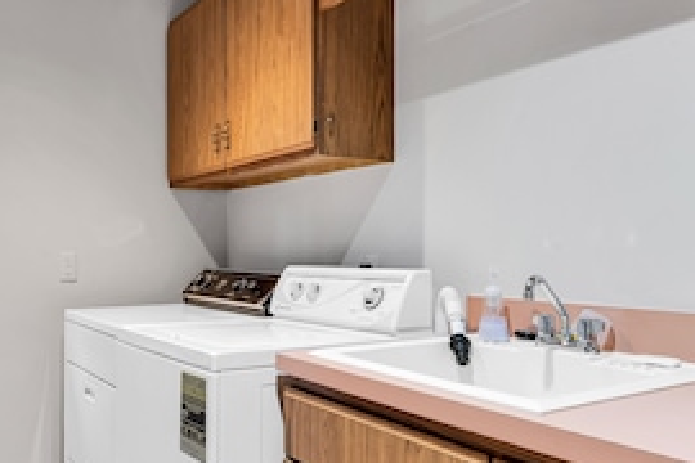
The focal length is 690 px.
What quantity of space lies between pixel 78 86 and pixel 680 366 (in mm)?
2433

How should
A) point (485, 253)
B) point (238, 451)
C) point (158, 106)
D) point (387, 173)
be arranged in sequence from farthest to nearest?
point (158, 106), point (387, 173), point (485, 253), point (238, 451)

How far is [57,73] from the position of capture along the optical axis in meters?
2.77

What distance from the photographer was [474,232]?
1946 millimetres

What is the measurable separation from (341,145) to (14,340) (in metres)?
1.56

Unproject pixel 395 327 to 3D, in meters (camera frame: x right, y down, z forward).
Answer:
(0.12, 0.26, 1.90)

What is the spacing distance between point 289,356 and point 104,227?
1.66 meters

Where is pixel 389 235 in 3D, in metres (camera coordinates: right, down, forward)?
(0.13, 0.01, 2.26)

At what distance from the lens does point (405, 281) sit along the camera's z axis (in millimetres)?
1960

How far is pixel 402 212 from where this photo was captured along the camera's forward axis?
7.23 ft

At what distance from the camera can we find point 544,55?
178cm

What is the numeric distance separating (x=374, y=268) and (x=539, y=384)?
71cm

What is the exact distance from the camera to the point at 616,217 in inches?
63.6

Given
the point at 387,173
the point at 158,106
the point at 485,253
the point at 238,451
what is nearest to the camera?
the point at 238,451

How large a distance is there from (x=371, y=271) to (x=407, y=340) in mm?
390

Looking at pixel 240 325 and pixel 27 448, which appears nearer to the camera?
pixel 240 325

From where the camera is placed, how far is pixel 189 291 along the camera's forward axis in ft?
9.67

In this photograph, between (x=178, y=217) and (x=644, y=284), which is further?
(x=178, y=217)

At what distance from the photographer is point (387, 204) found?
89.4 inches

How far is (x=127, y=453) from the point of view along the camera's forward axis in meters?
1.90

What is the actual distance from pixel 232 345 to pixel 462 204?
2.56ft

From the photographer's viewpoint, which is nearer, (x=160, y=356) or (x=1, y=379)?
(x=160, y=356)

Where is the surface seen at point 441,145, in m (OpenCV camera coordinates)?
(0.26, -0.25, 2.07)
